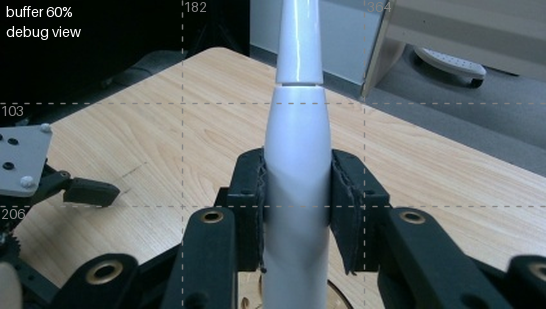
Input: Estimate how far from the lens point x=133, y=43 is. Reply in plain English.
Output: From the look of it, point x=133, y=43 is 135.4 cm from the camera.
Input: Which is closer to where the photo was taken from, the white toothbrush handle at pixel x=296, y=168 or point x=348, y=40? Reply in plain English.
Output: Comparing how far the white toothbrush handle at pixel x=296, y=168 and point x=348, y=40 are from the camera, the nearer is the white toothbrush handle at pixel x=296, y=168.
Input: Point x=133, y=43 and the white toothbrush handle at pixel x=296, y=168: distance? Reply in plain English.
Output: Taking depth into account, point x=133, y=43 and the white toothbrush handle at pixel x=296, y=168 are 153.8 cm apart.
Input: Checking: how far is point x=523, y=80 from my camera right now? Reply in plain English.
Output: Point x=523, y=80 appears at a camera distance of 159.3 cm.
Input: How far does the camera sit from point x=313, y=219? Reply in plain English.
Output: Measured from the camera, point x=313, y=219 is 9.4 cm away.
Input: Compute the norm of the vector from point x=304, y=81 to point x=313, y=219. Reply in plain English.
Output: Straight-line distance, point x=304, y=81 to point x=313, y=219: 4.6 cm.
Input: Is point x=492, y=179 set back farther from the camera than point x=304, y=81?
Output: Yes.
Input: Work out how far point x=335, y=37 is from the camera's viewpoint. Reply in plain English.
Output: The estimated depth of point x=335, y=37 from the camera is 132.7 cm.
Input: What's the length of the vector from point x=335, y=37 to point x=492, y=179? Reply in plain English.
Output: The Euclidean distance from point x=335, y=37 to point x=492, y=179 measures 118.0 cm.
